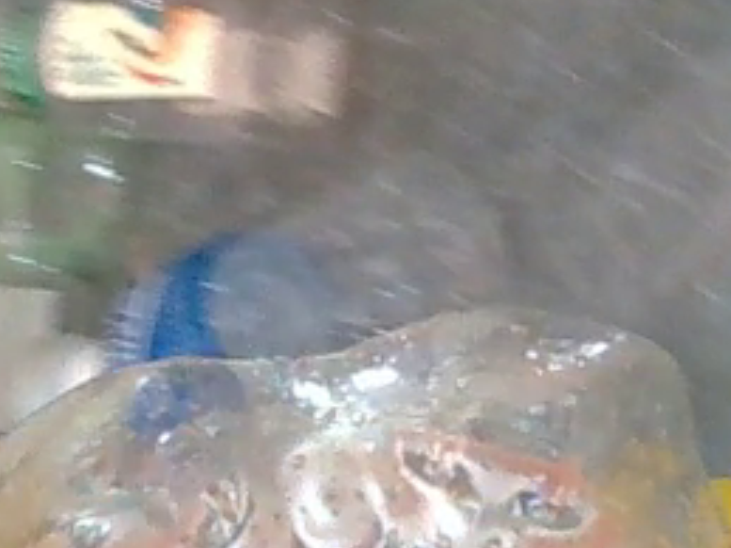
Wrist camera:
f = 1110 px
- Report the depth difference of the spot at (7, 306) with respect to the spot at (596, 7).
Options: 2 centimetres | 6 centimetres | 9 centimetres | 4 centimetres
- 9 centimetres
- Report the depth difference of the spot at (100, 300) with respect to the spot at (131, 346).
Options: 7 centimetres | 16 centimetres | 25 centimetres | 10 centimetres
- 10 centimetres
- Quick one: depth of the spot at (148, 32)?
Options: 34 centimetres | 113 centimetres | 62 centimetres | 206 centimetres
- 34 centimetres
